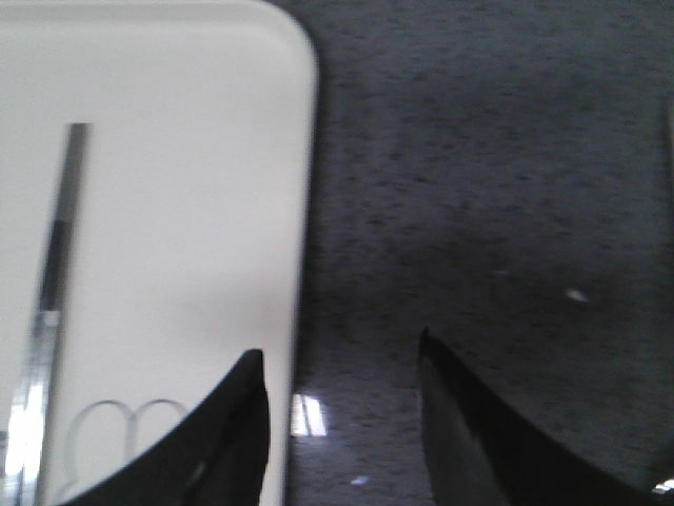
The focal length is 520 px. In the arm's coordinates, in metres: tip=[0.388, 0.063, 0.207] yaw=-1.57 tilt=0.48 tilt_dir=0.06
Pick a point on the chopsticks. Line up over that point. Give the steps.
Chopsticks: at (56, 242)
Spot straight below the gripper: (352, 347)
Error right in the image ≈ -0.118 m
Error up in the image ≈ 0.044 m
Image right, in the arm's axes = (cos(yaw), sin(yaw)) = (cos(-1.57), sin(-1.57)) = (0.001, -1.000)
Image up, in the arm's axes = (-sin(yaw), cos(yaw)) = (1.000, 0.001)
Move = error right · image right + error up · image up = -0.118 · (0.001, -1.000) + 0.044 · (1.000, 0.001) = (0.044, 0.118) m
New position = tip + move = (0.388, 0.063) + (0.044, 0.118) = (0.432, 0.181) m
Length of the move = √(0.044² + 0.118²) = 0.126 m
Lined up already (within 0.02 m)? 0.126 ≥ 0.02, so no
